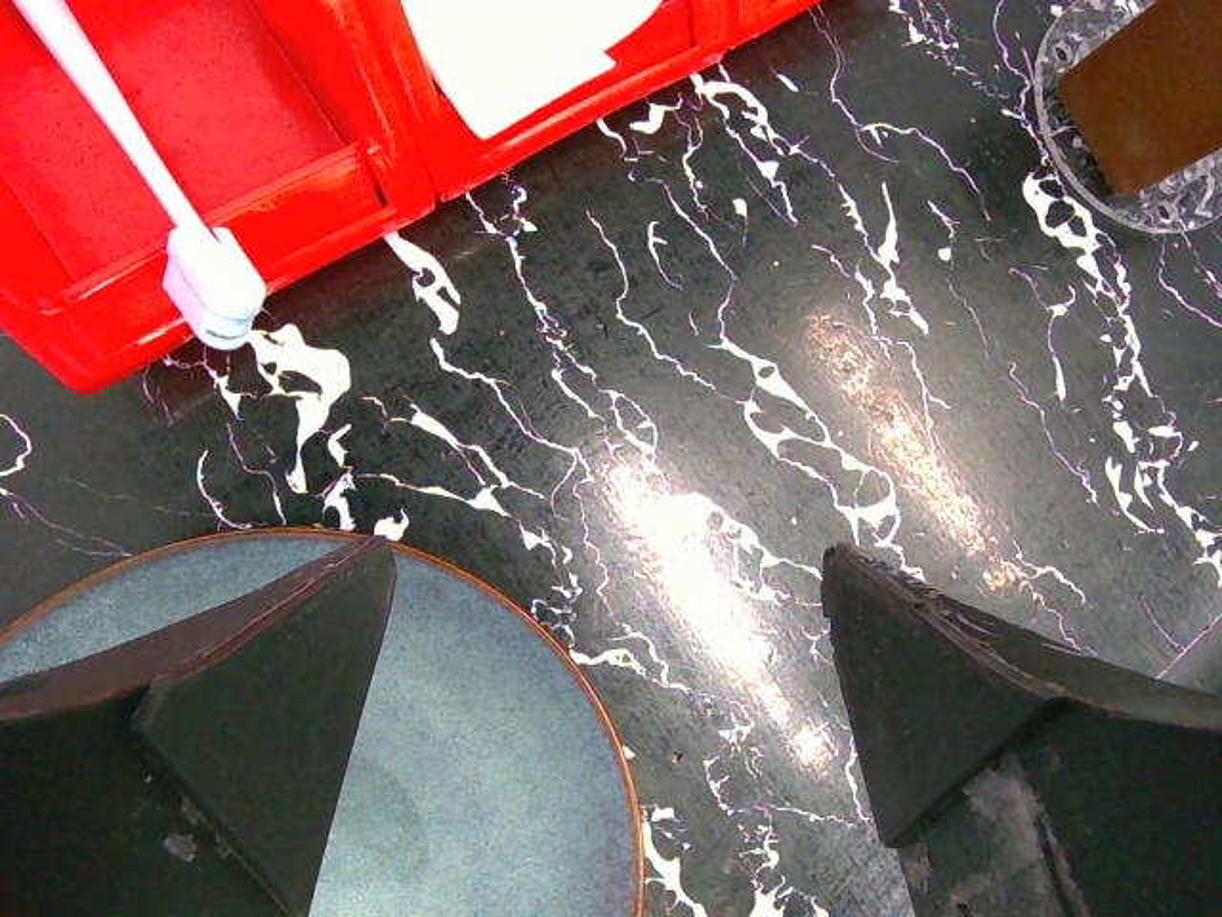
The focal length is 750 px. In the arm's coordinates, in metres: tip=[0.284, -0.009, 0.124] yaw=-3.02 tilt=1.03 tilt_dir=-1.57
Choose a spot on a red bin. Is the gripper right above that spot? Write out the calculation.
Red bin: pixel (287, 191)
Going straight down, the gripper lands at: (545, 570)
Offset right in the image: about -0.083 m
Offset up in the image: about 0.105 m
Image right, in the arm's axes = (cos(yaw), sin(yaw)) = (cos(-3.02), sin(-3.02)) = (-0.993, -0.121)
Image up, in the arm's axes = (-sin(yaw), cos(yaw)) = (0.121, -0.993)
Move = offset right * image right + offset up * image up = -0.083 * (-0.993, -0.121) + 0.105 * (0.121, -0.993) = (0.095, -0.094) m
Goal = tip + move = (0.284, -0.009) + (0.095, -0.094) = (0.379, -0.103) m
Distance to move = sqrt(0.095^2 + (-0.094)^2) = 0.134 m
Lined up (within 0.02 m)? 0.134 >= 0.02, so no
